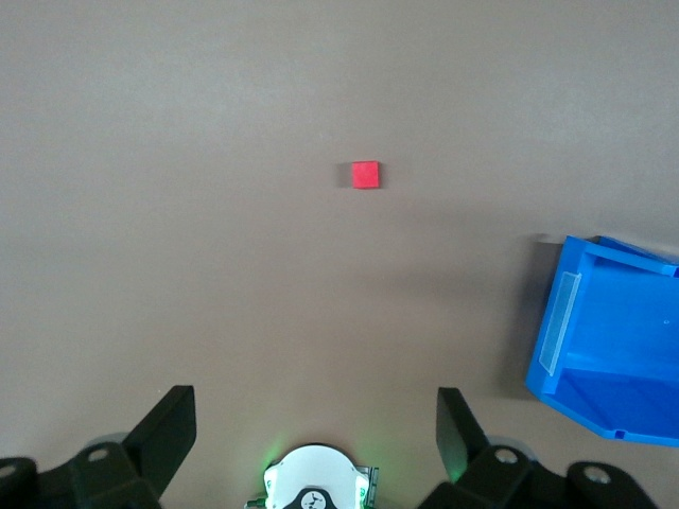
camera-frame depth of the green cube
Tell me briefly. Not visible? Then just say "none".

none

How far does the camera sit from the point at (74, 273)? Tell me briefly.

Roughly 634 millimeters.

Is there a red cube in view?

Yes.

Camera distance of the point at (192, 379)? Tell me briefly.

Around 677 millimeters.

